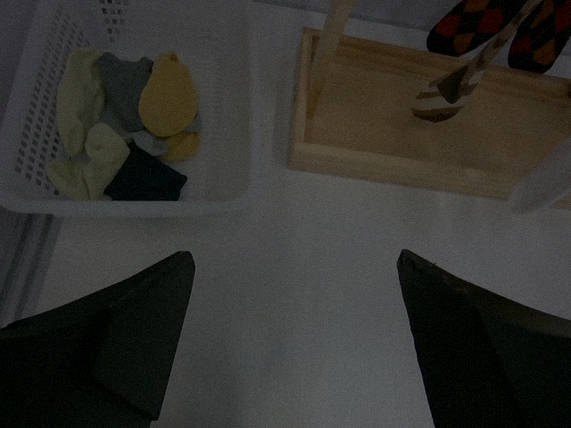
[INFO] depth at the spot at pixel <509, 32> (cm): 33.7
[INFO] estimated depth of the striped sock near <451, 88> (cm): 41.6
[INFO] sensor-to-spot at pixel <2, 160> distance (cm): 34.1
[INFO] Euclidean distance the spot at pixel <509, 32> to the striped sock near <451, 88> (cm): 8.5
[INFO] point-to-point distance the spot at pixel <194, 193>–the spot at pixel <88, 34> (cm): 28.3
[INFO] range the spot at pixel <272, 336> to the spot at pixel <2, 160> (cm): 34.0
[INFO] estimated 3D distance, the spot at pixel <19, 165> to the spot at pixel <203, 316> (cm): 25.5
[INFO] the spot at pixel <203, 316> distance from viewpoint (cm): 41.6
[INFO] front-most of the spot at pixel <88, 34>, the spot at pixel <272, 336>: spot at pixel <272, 336>
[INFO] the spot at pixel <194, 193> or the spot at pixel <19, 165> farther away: spot at pixel <194, 193>
